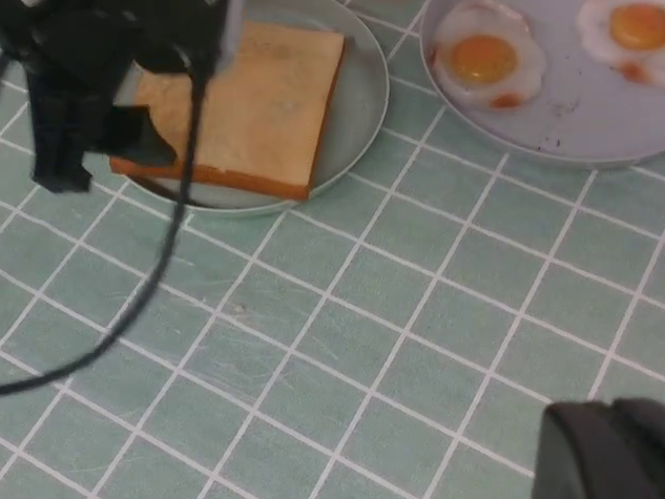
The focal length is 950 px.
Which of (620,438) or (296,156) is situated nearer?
(620,438)

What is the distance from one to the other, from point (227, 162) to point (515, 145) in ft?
0.54

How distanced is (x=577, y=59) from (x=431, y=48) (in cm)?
9.0

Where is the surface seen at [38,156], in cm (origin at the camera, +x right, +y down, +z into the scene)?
(-13.4, -4.3, 42.4)

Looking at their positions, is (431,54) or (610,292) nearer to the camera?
(610,292)

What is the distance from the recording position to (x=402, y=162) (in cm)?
58.3

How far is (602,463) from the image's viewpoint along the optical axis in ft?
0.33

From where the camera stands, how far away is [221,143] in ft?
1.79

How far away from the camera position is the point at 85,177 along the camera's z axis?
0.44m

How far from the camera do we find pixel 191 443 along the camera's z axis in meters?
0.49

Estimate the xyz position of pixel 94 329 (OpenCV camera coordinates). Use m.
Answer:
(-0.133, 0.045, 0.520)

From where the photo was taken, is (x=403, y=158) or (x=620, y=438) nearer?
(x=620, y=438)

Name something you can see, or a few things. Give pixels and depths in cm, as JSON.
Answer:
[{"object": "matte mint-green tablecloth", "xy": [371, 374], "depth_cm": 50.9}, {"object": "empty plate", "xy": [361, 102], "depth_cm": 59.9}]

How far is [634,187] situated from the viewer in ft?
1.88

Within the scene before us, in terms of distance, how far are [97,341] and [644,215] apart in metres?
0.32

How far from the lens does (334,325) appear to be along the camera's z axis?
1.717 feet

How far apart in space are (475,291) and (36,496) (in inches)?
10.14

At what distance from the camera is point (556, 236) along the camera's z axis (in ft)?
1.82
